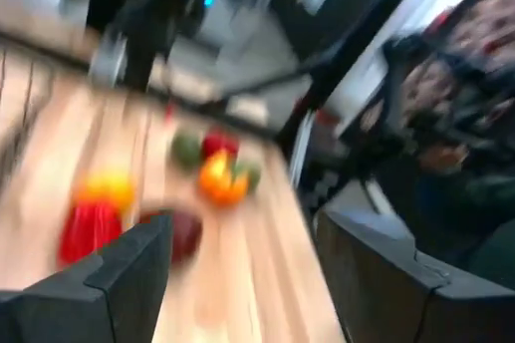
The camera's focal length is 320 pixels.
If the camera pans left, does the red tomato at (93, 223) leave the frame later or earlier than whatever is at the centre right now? later
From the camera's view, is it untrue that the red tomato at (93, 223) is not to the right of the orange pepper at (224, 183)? no
